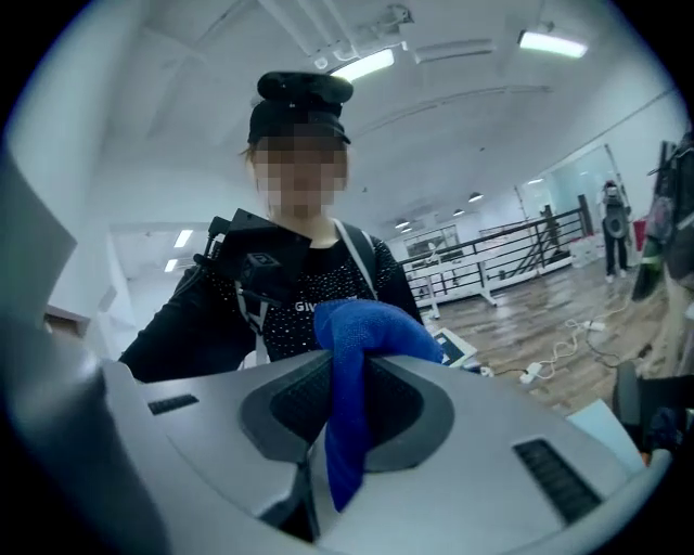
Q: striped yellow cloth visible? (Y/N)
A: N
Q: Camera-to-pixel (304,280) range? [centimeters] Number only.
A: 31.4
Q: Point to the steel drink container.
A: not in the image
